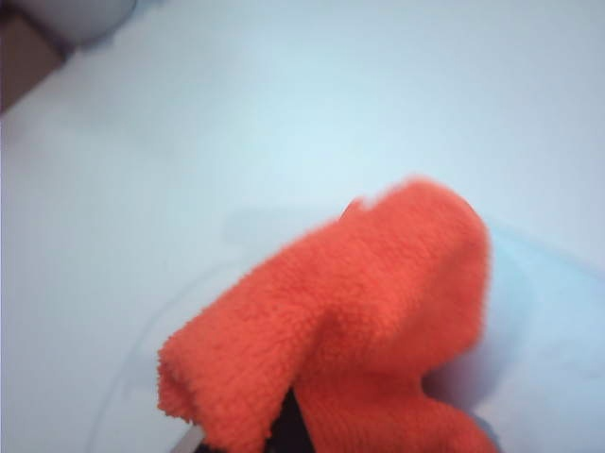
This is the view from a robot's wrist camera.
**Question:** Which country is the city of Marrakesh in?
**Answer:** Marrakesh is in Morocco.

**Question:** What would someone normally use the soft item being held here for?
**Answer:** It is normally used for wiping or drying surfaces.

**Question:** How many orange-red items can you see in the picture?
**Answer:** There is one orange-red item.

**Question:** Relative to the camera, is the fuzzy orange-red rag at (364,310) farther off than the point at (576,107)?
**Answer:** No

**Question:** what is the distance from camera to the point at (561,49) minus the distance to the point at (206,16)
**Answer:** -177 mm

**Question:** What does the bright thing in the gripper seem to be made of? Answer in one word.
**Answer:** Fabric

